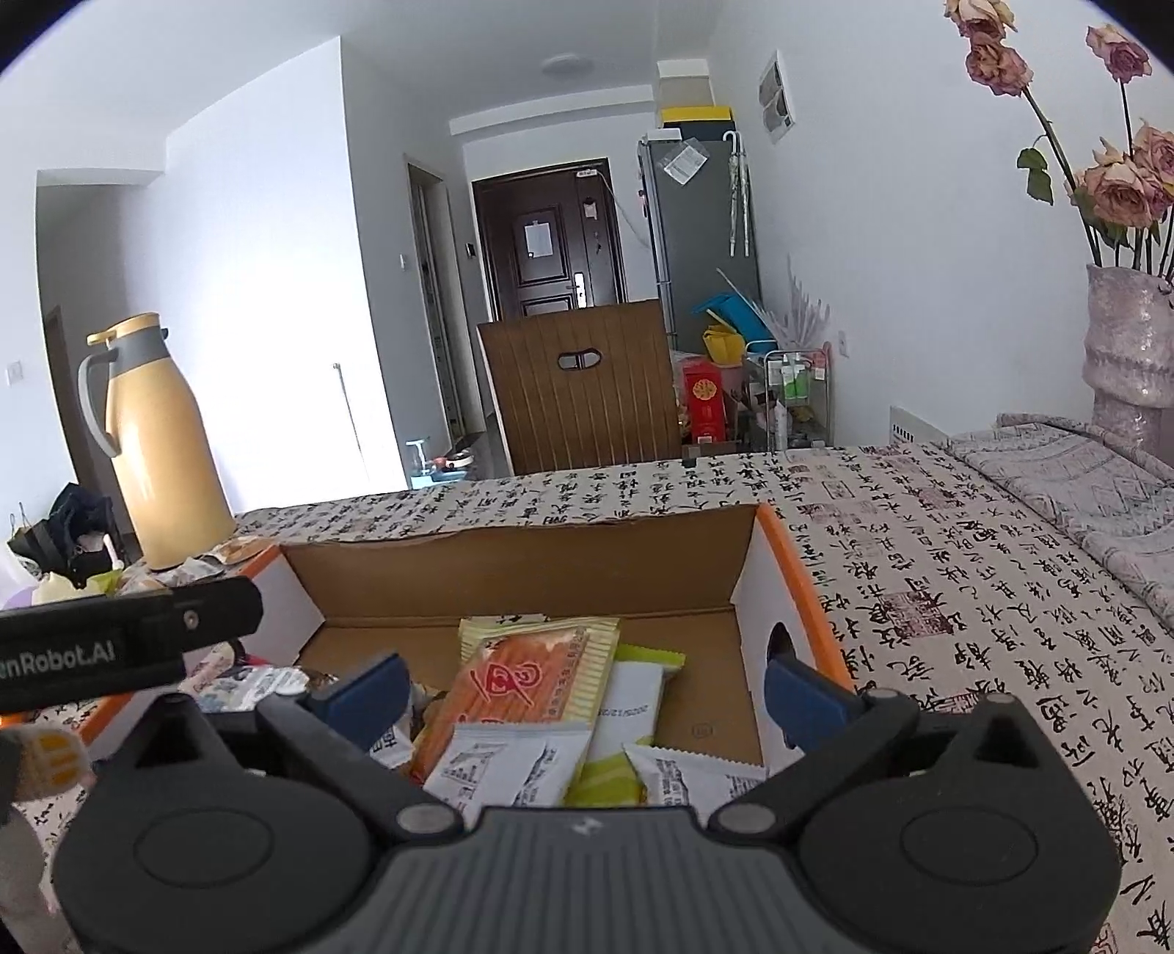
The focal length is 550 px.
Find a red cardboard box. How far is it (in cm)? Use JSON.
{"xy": [703, 376], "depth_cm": 177.3}
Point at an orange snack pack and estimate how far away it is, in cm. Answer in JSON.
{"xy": [536, 671], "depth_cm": 25.1}
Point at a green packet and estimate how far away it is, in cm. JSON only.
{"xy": [609, 783], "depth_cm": 18.8}
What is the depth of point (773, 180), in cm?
192.8
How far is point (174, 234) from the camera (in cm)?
213.2
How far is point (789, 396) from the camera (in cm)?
172.4
